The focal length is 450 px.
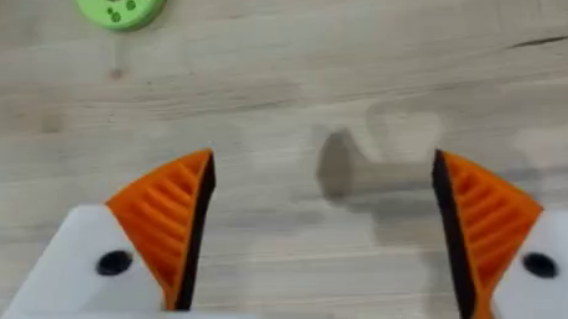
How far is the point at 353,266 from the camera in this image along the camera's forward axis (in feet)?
1.41

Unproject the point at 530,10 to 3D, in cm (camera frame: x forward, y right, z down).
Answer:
(38.4, 22.0, -13.4)

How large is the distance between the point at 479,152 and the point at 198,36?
0.29 metres

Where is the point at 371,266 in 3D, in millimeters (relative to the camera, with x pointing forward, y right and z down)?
(425, 83, 101)

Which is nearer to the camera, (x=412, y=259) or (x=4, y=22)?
(x=412, y=259)

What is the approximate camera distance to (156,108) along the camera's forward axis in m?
0.46

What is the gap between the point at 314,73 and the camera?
1.404 feet

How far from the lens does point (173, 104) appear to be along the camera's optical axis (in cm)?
46.0

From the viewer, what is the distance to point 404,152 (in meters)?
0.41

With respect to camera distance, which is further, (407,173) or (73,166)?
(73,166)

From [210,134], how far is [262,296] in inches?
6.55

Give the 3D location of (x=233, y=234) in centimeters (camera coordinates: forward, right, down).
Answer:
(45.3, -4.9, 7.3)

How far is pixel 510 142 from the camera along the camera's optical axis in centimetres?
39.3

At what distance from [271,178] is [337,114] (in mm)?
89

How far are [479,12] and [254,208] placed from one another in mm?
279

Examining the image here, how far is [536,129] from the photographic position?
38.8 centimetres

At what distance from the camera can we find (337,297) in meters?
0.43

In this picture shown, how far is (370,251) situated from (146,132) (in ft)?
0.82

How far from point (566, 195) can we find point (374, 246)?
177mm

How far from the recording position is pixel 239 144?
44.7cm
